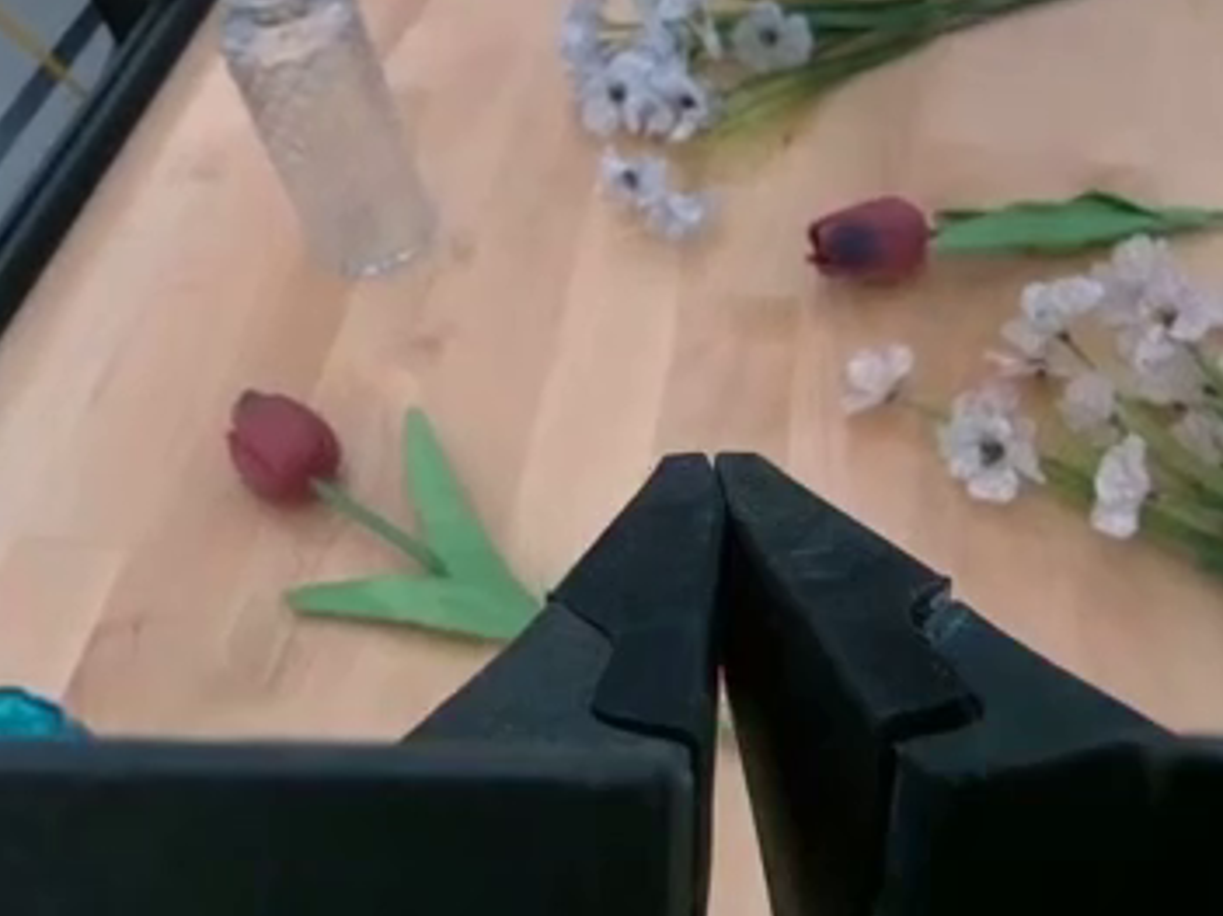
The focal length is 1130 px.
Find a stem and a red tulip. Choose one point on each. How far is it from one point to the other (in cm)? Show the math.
Stem: at (336, 496), depth ~ 41.0 cm
Red tulip: at (869, 242), depth ~ 42.4 cm
Gap across the image ~ 21.8 cm
Depth gap = 42.4 - 41.0 = 1.4 cm
Total distance = sqrt(gap across the image**2 + depth gap**2) = sqrt(21.8**2 + 1.4**2) = 21.8 cm
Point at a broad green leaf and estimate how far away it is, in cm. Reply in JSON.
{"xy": [1040, 228], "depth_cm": 42.9}
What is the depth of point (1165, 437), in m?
0.362
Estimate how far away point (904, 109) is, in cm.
50.9
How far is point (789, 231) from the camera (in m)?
0.471
